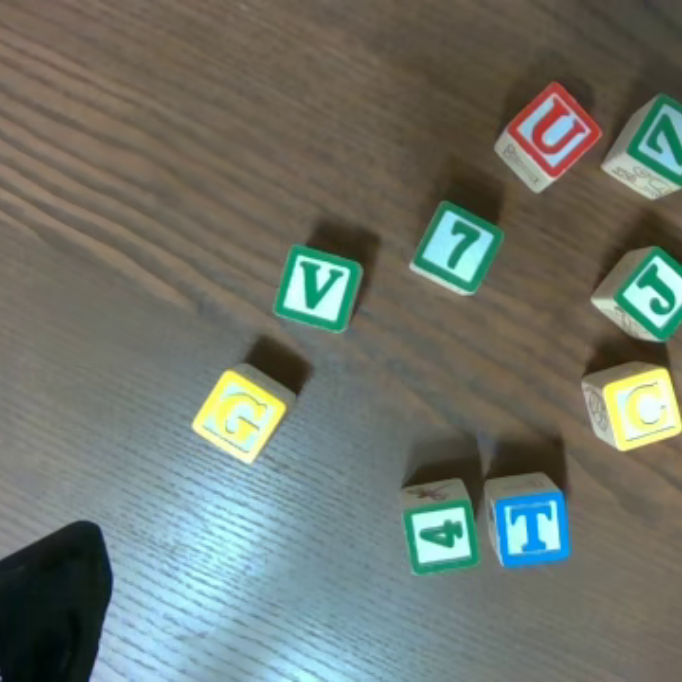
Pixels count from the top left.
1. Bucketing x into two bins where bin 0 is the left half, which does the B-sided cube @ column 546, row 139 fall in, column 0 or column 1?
column 1
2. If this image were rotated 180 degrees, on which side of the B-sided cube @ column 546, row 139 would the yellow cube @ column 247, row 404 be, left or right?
right
